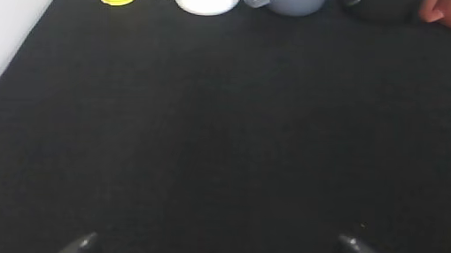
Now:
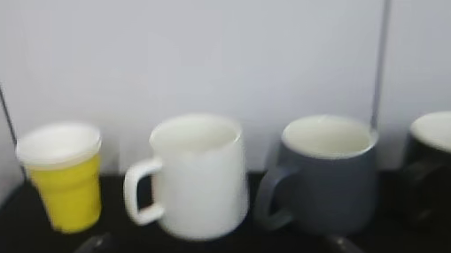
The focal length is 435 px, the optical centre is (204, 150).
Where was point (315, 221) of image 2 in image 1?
[284, 2]
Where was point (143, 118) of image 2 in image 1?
out of view
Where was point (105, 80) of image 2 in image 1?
out of view
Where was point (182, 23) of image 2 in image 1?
out of view
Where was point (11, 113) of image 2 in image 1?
out of view
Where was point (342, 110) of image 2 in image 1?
out of view
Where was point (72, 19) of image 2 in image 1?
out of view
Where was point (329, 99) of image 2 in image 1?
out of view
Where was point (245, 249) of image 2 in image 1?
[235, 18]
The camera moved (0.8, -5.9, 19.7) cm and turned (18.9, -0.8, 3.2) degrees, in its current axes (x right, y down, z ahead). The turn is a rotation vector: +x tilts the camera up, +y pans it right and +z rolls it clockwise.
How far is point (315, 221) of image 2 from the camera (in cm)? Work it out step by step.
Same point in image 1: (284, 2)
Lens distortion: small
Without the rotation = (284, 2) rotated by (-18.9, 0.8, -3.2) degrees = (282, 146)
Disparity in y = 146 − 221 = -75 px
Pixels from centre = 146 − 150 = -4 px
Depth = (focal length × move down − pixels from centre × move ahead) ÷ disparity = (435 × (-5.9) − (-4) × 19.7) ÷ (-75) = (-2566.5 − (-78.8)) ÷ (-75) = -2487.7 ÷ (-75) = 33.2 cm
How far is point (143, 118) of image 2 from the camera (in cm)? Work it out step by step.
Same point in image 1: out of view, so can't triangulate
Depth ≈ 49.1 cm
